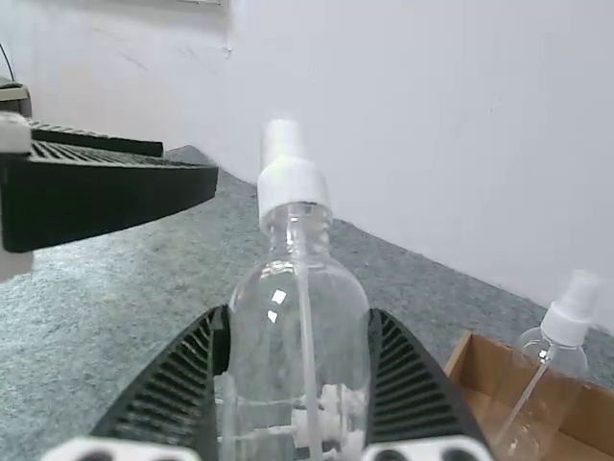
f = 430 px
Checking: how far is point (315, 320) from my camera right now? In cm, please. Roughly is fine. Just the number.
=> 13
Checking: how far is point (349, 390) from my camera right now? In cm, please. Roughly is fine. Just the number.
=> 12
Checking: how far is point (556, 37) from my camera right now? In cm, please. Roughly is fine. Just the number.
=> 43
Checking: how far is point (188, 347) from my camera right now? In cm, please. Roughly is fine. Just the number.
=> 11
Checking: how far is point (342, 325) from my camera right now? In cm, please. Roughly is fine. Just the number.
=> 13
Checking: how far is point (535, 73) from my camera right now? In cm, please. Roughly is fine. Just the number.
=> 46
